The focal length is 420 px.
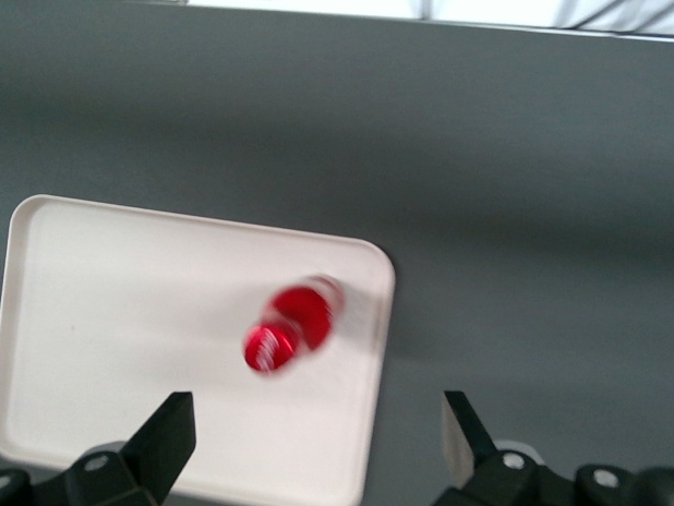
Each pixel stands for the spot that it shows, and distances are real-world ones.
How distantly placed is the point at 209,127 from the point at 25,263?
236 mm

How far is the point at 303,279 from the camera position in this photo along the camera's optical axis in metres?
0.41

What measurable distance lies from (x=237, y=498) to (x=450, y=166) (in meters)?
0.39

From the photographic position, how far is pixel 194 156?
41.3 cm

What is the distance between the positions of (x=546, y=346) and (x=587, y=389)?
56mm

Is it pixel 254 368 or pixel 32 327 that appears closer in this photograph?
pixel 254 368

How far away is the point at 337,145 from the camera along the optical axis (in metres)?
0.40

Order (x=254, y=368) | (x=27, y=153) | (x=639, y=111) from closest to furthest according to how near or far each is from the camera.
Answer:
(x=254, y=368) → (x=639, y=111) → (x=27, y=153)

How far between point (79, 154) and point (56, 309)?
0.16m

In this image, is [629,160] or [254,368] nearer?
[254,368]

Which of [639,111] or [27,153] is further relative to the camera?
[27,153]

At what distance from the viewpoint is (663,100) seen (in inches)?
15.11

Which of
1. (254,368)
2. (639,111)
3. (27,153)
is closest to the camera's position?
(254,368)

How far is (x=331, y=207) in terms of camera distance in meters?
0.41

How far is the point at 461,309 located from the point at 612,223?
16.1 centimetres

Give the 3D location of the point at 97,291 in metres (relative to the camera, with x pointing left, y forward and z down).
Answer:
(0.241, 0.421, 0.039)

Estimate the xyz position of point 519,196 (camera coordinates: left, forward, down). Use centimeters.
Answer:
(-17.2, 39.3, -5.3)

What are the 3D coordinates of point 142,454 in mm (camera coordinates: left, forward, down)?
(50, 107, 52)

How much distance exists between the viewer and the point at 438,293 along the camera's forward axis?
39.8 cm

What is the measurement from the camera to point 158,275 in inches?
16.39

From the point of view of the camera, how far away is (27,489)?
0.320 ft

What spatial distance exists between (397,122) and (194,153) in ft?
0.66

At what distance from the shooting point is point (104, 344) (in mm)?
421
